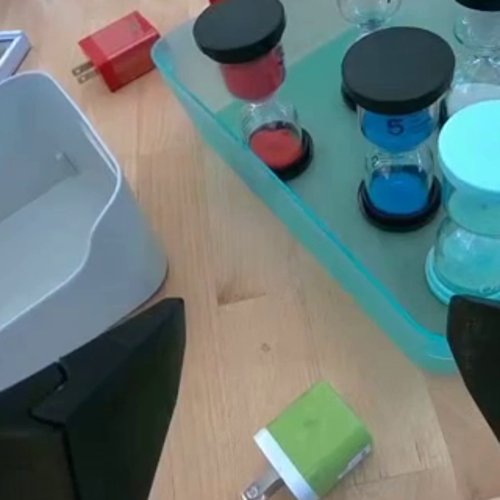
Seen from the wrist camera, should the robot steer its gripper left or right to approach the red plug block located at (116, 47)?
left
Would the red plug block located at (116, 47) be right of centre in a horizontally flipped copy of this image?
yes
